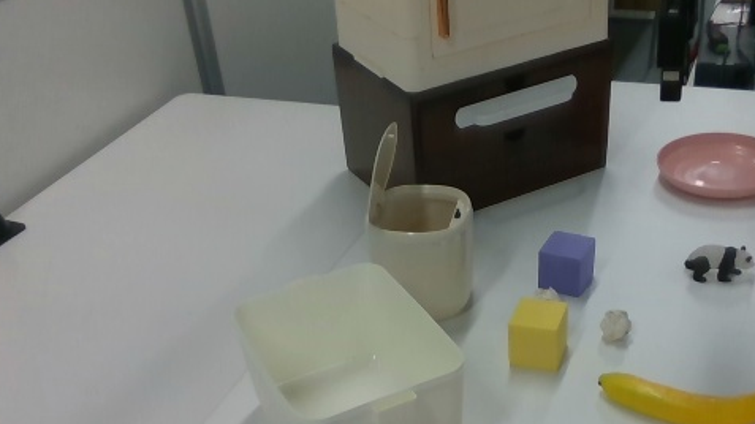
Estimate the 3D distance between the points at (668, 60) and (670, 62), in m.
0.003
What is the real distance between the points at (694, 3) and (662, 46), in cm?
5.9
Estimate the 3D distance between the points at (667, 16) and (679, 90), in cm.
9.3
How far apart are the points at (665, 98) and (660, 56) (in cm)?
6.2
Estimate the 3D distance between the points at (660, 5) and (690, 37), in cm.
4.5
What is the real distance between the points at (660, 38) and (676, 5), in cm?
3.5
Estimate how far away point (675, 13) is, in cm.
93.2
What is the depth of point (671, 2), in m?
0.952
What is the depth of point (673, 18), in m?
0.933
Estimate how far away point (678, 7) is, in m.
0.942
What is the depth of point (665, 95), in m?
1.004
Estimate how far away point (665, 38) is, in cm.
94.8
